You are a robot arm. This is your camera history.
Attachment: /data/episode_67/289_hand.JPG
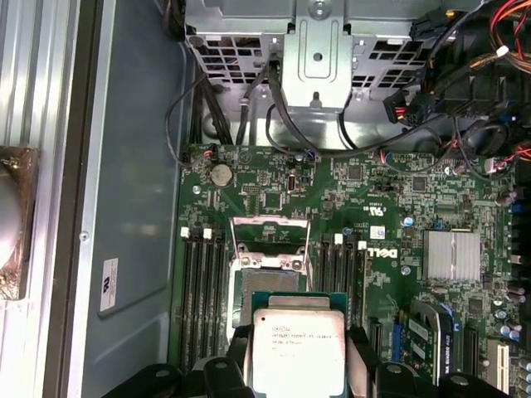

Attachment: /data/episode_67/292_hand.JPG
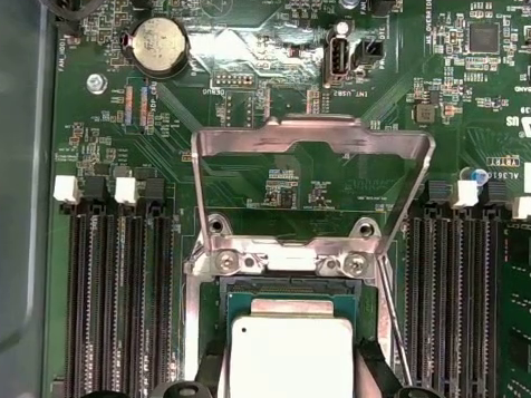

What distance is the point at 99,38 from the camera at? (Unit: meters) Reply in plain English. 0.163 m from the camera.
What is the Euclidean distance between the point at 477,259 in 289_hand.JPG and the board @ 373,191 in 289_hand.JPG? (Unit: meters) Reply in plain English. Straight line: 0.105 m.
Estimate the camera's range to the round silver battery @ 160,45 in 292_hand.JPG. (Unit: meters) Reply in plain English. I'd say 0.158 m.
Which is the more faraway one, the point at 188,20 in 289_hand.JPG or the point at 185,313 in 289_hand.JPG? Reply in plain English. The more distant is the point at 185,313 in 289_hand.JPG.
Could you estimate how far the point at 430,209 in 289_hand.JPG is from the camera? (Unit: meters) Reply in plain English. 0.295 m from the camera.
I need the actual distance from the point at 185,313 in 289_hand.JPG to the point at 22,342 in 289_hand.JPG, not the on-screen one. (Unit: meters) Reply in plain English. Just about 0.184 m.
